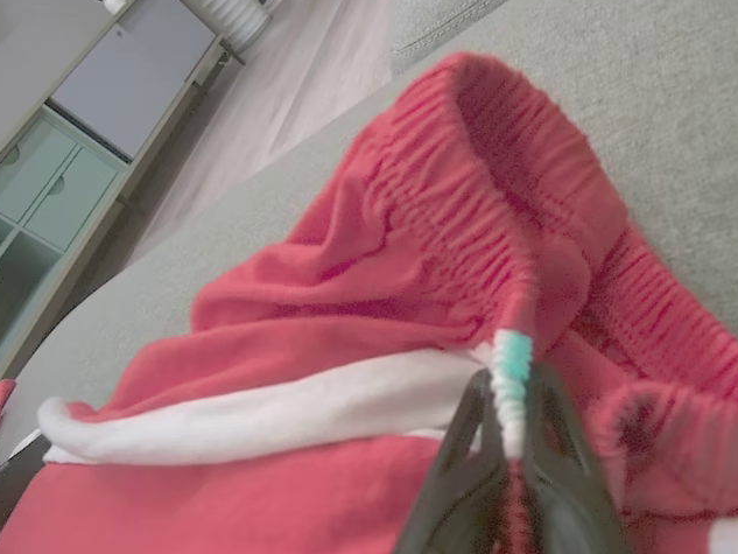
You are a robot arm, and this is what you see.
Operator: How far off is the surface at (320, 102) from whoever took this picture, in cm? Roughly is fine.
Robot: 186
Operator: Give me the difference in range between the surface at (241, 48) and the surface at (365, 413), the first being farther. Give it in cm. Roughly is fine.
Robot: 313
Operator: The surface at (684, 376) and the surface at (563, 539): which one is nearer to the camera?
Robot: surface at (563, 539)
Operator: Guess how far the surface at (501, 455) is from the lens. Give it in cm. Roughly is fine.
Robot: 8
Operator: Guess how far the surface at (658, 32) is from the lens. Give it in cm. Roughly is fine.
Robot: 16
Operator: Kindly provide the distance between the surface at (684, 376) and the surface at (563, 539). Give it in cm. Roughly is fine.
Robot: 5
